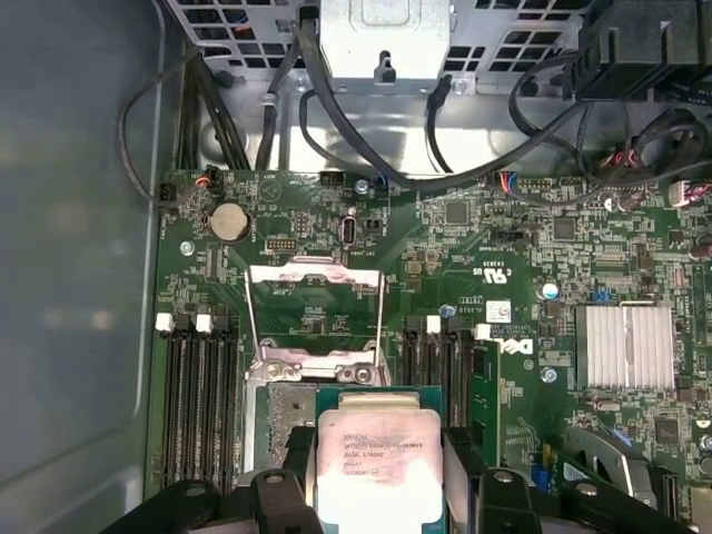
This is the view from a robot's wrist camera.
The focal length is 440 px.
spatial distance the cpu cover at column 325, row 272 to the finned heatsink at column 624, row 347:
0.157 meters
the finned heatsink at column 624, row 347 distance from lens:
0.220 meters
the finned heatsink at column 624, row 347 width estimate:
0.046 meters
